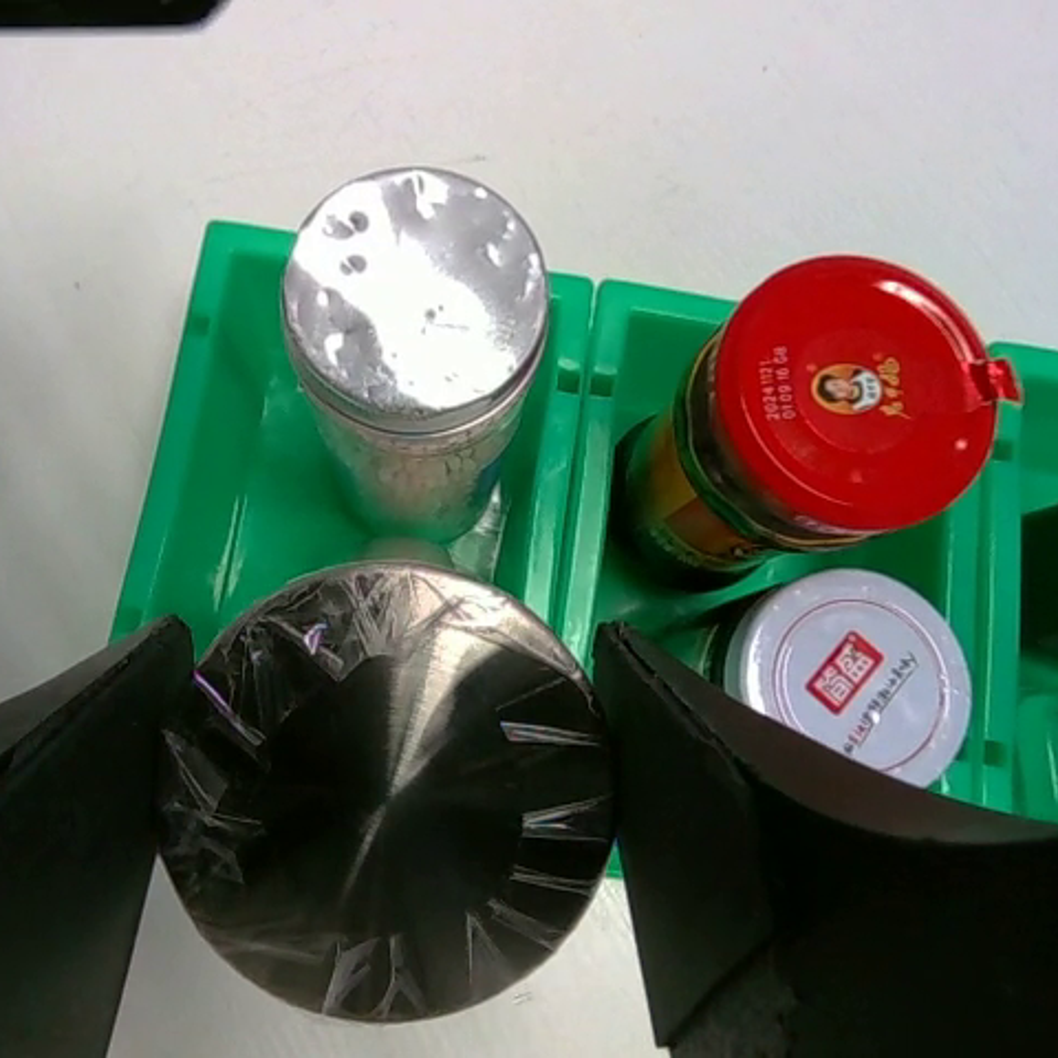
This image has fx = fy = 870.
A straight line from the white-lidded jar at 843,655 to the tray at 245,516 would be 20.5 centimeters long.
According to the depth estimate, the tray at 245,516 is 32.1 centimeters from the camera.
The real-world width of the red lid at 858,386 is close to 6.4 centimeters.
